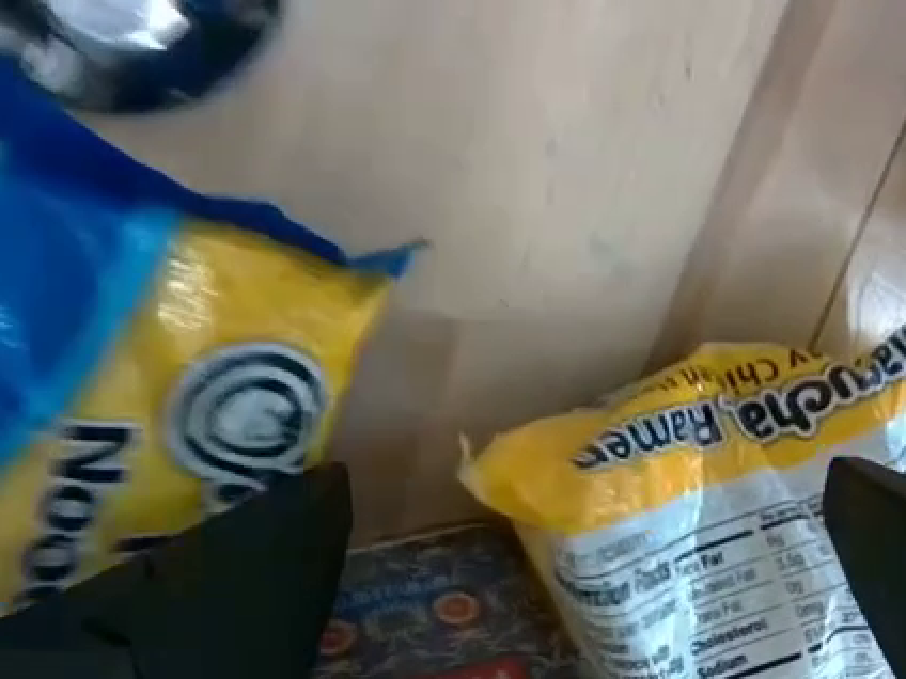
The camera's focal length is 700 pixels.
Question: Setting something down next to the yellow ramen packet at 654,487 but not between the blue-and-yellow noodle packet at 112,321 and the yellow ramen packet at 654,487, which side of the yellow ramen packet at 654,487 should it go, left or right?
Answer: Right

Question: Which has less clearance from the photo's bottom edge, the blue-and-yellow noodle packet at 112,321 or the yellow ramen packet at 654,487?
Answer: The yellow ramen packet

Question: In a mirror-image copy of this photo, is the yellow ramen packet at 654,487 to the right or left of the blue-and-yellow noodle packet at 112,321?
Answer: Left

Question: Zoomed in at the top of this image and scrolling down, which of the yellow ramen packet at 654,487 or the blue-and-yellow noodle packet at 112,321 comes into view first?
Answer: The blue-and-yellow noodle packet

